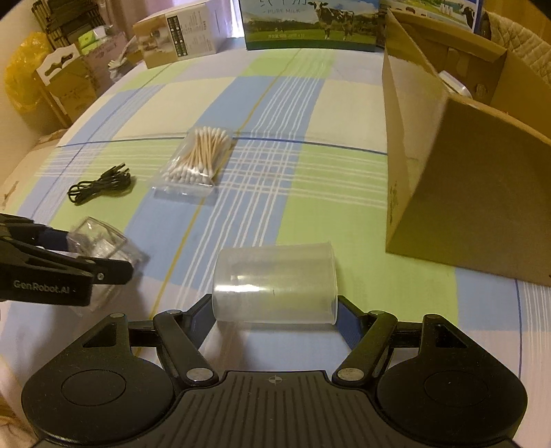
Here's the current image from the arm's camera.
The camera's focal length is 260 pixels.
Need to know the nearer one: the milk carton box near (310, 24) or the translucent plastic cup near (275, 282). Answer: the translucent plastic cup
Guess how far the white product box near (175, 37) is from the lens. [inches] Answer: about 16.0 in
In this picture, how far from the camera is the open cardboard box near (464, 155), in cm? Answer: about 9.2 cm
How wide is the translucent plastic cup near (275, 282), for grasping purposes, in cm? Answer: about 4.3 cm
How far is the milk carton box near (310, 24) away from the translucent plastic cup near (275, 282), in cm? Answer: about 51.3 cm
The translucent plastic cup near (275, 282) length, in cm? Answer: about 6.4 cm
